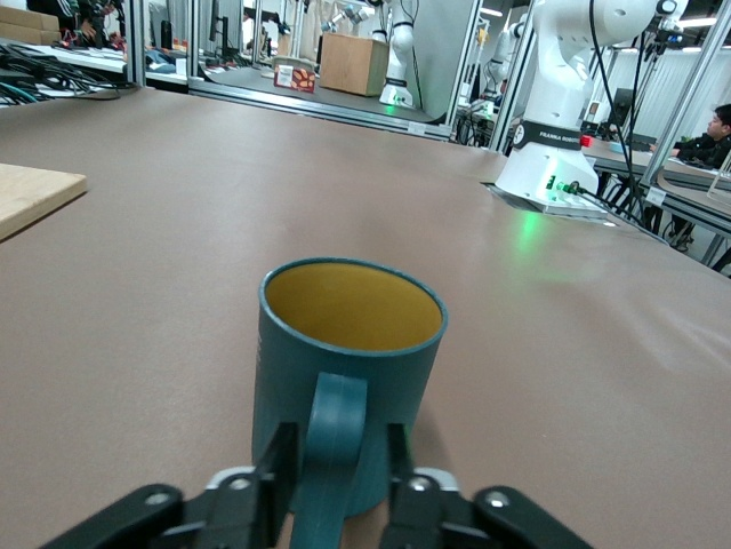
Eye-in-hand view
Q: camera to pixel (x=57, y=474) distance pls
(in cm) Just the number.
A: 19.3
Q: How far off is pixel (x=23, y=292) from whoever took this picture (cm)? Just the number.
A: 30.9
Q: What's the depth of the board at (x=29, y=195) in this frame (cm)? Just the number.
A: 41.8
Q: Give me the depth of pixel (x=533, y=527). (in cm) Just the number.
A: 9.8
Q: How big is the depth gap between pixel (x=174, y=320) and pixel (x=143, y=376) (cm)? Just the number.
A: 5.4
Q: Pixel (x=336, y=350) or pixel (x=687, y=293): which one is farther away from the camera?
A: pixel (x=687, y=293)
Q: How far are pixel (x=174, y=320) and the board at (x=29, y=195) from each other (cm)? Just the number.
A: 24.2
